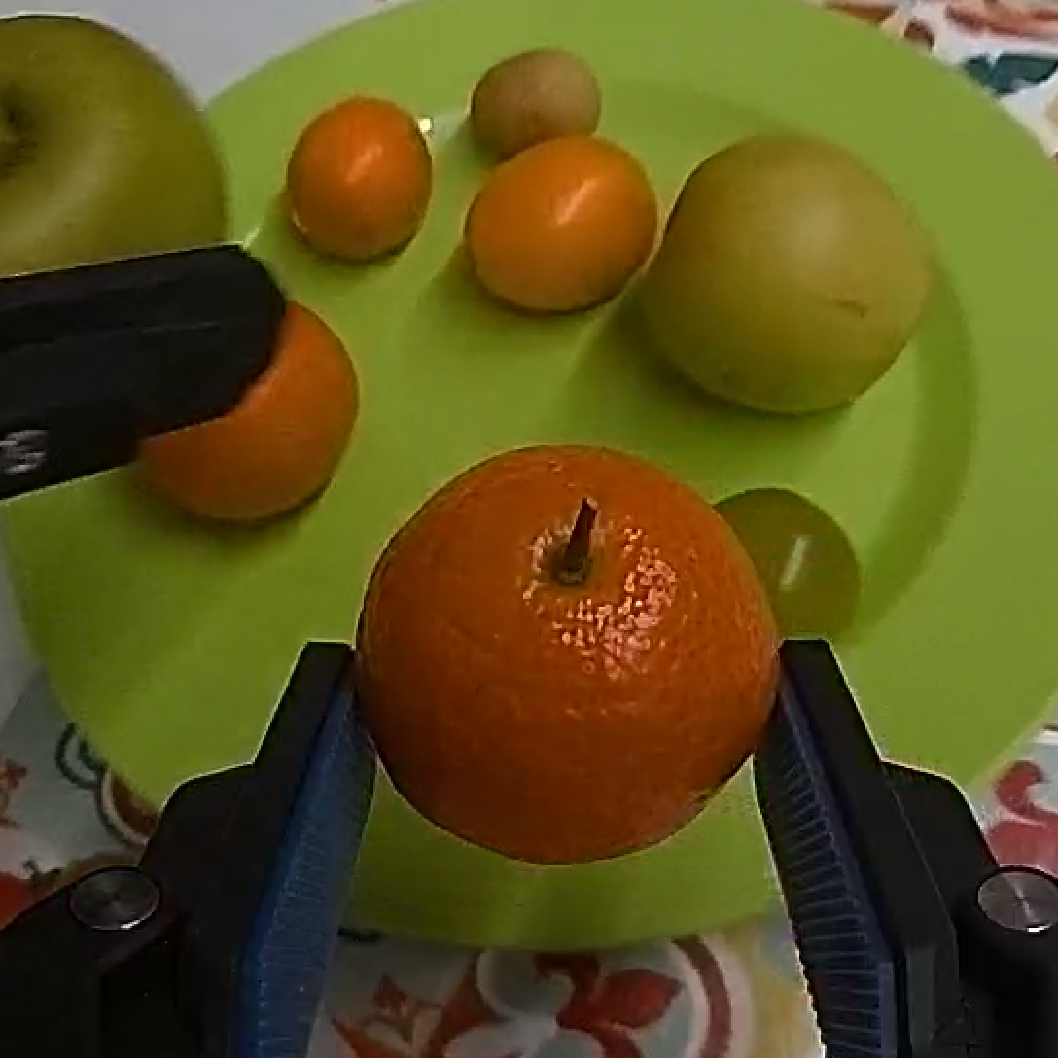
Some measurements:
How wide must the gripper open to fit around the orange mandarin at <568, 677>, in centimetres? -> ~3.8 cm
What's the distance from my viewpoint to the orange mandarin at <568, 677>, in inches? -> ~3.8 in
